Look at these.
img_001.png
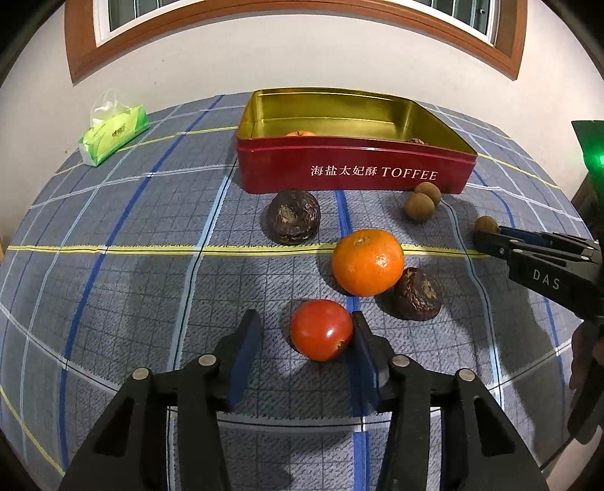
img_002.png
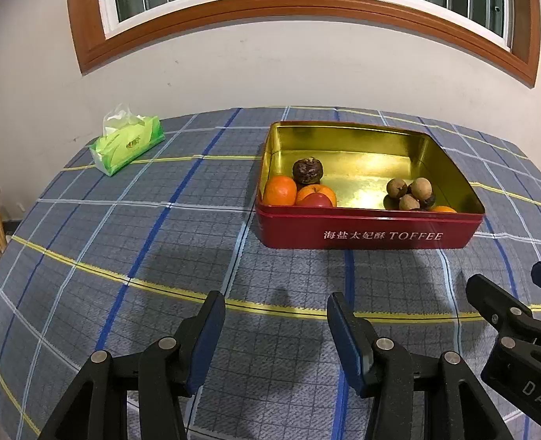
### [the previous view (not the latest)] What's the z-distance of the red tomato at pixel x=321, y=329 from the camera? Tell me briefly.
Depth: 10.1 centimetres.

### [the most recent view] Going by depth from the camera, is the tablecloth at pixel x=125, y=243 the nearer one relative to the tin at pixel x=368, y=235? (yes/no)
No.

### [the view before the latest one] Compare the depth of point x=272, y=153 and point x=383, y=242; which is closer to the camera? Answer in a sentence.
Point x=383, y=242 is closest.

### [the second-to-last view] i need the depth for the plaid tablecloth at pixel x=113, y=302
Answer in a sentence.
The plaid tablecloth at pixel x=113, y=302 sits about 12.9 centimetres away.

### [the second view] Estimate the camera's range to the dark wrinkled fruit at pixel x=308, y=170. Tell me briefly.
Somewhere near 27.9 centimetres.

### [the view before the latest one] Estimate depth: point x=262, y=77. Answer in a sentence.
The camera is 48.7 centimetres from point x=262, y=77.

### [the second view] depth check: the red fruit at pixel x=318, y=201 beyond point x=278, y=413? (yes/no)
Yes.

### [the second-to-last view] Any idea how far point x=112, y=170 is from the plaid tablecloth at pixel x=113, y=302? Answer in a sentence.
My estimate is 24.6 centimetres.

